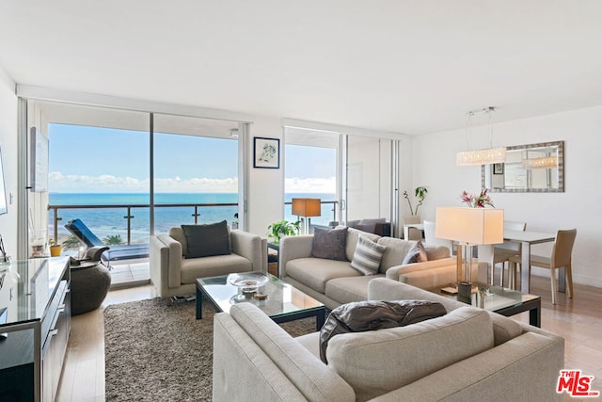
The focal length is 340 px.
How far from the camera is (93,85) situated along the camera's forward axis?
3574 millimetres

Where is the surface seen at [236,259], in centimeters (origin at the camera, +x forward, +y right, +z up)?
(378, -73, -66)

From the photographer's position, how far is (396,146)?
6.71m

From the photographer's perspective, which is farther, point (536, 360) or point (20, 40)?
point (20, 40)

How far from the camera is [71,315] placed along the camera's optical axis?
308 cm

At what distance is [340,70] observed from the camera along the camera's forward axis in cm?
312

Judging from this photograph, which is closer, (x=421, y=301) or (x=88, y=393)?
(x=421, y=301)

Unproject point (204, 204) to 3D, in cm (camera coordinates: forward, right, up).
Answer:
(530, -153, -6)

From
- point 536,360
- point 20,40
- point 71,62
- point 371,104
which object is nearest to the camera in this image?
point 536,360

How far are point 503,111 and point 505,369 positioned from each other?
4.58 m

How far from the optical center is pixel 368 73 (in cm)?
322

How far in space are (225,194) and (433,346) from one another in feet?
14.7

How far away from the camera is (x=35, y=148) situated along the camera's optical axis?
11.8 feet

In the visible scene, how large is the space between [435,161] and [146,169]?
5.08 meters

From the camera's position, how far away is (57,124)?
14.9ft

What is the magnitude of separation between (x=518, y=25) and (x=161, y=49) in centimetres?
263

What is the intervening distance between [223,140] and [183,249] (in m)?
1.96

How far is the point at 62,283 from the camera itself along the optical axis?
2.41 m

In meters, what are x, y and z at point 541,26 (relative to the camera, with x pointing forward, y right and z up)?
(2.29, 1.64, 1.19)

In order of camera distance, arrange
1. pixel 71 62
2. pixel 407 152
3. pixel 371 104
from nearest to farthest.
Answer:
pixel 71 62 < pixel 371 104 < pixel 407 152

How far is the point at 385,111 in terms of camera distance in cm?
475

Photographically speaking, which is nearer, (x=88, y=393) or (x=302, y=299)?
(x=88, y=393)

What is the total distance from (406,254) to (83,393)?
8.29ft
